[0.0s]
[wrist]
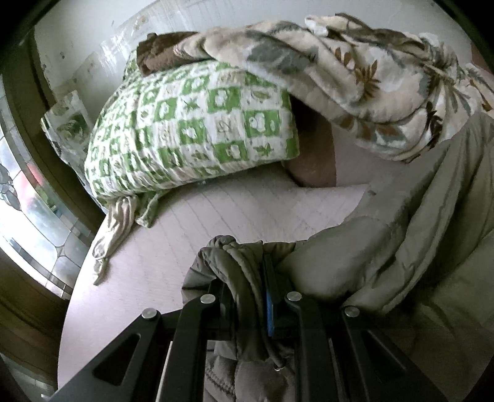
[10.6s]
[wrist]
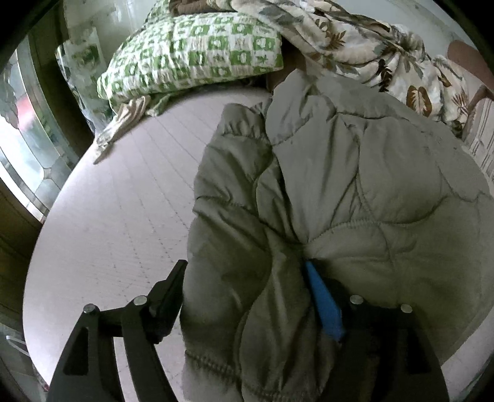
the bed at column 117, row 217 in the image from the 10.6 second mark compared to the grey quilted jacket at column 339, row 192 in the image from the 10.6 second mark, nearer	the grey quilted jacket
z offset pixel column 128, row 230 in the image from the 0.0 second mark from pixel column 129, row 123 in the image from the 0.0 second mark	4 inches
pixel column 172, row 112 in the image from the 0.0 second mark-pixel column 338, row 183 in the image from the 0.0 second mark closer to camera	pixel column 172, row 112 in the image from the 0.0 second mark
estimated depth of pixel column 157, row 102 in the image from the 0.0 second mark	10 inches
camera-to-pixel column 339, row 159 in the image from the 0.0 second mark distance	12 inches
